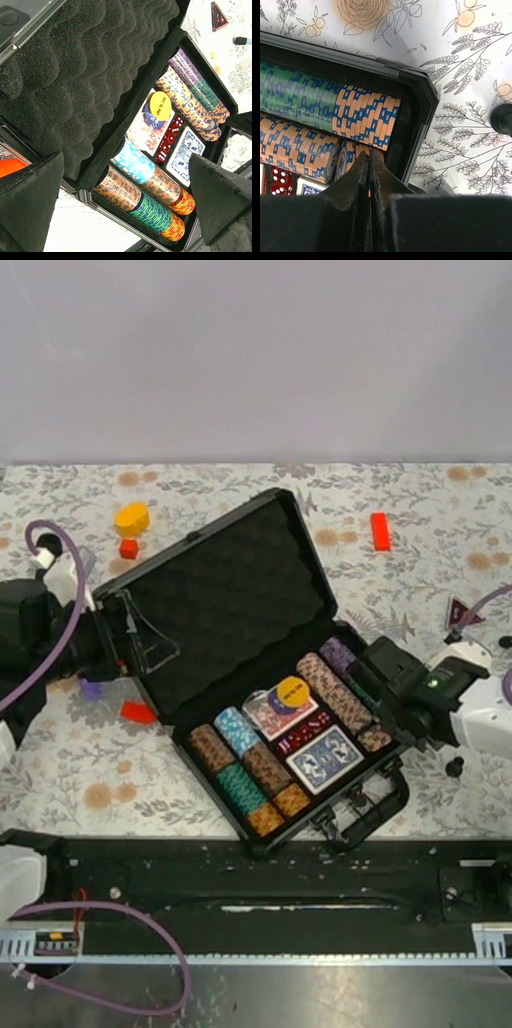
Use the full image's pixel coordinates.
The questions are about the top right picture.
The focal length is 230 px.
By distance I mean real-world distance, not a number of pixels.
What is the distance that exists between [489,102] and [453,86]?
3.1cm

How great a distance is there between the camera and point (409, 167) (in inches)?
5.94

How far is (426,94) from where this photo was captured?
0.136 metres

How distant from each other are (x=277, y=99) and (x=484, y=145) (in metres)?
0.166

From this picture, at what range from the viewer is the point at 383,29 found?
0.175 metres

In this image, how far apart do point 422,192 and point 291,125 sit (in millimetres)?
132

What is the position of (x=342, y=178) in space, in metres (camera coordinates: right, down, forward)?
(-0.019, 0.023, 0.096)

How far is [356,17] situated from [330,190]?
0.141 meters

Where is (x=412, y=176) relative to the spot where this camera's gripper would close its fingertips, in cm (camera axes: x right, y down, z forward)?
(3.5, 2.6, 6.2)

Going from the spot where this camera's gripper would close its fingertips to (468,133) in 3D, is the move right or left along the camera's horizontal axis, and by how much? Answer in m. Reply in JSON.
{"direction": "right", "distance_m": 0.078}

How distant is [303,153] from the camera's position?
0.166 metres

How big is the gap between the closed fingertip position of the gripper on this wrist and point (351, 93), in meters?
0.044

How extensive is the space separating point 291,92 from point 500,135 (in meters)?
0.163

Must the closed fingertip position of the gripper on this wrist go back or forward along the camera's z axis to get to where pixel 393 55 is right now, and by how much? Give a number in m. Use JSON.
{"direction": "forward", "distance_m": 0.031}

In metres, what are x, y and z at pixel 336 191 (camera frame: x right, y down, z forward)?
(-0.018, 0.024, 0.081)

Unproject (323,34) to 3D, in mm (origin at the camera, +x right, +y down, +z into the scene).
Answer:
(-51, -74, 182)

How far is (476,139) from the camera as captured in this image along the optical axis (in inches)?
7.56

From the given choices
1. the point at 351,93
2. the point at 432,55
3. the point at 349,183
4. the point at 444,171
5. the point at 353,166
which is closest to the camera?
the point at 349,183

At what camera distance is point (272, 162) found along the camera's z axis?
0.567 ft

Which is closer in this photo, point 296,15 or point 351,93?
point 351,93

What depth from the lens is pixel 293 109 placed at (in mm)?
155

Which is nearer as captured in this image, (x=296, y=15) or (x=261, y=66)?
(x=261, y=66)

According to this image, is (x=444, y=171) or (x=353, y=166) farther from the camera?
(x=444, y=171)

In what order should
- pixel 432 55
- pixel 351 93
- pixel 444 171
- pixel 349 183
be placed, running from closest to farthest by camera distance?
pixel 349 183
pixel 351 93
pixel 432 55
pixel 444 171

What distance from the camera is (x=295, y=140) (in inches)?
6.65

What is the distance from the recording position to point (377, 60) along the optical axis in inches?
6.91

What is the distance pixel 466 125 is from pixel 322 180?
12.4 centimetres
